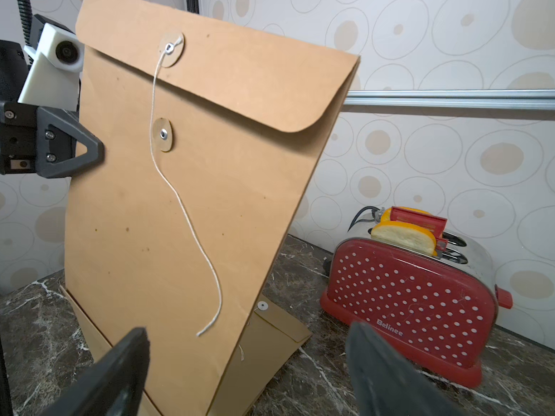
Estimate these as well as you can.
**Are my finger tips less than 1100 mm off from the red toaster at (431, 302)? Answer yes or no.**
yes

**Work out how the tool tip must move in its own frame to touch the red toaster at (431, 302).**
294 mm right; 227 mm down; 222 mm forward

